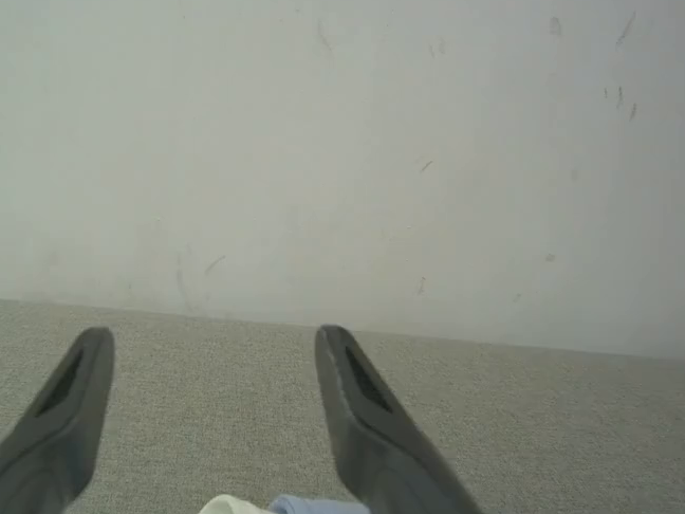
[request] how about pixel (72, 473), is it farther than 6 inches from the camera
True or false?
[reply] false
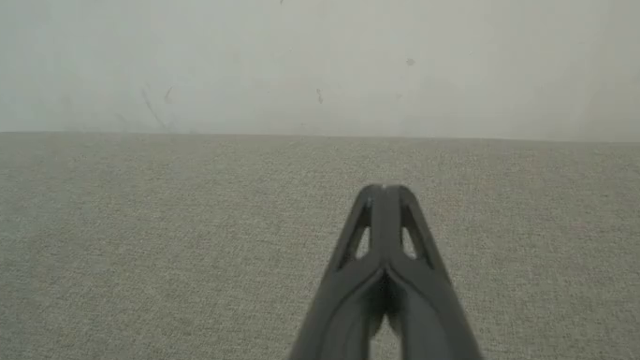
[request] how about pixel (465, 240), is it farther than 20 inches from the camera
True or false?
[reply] false
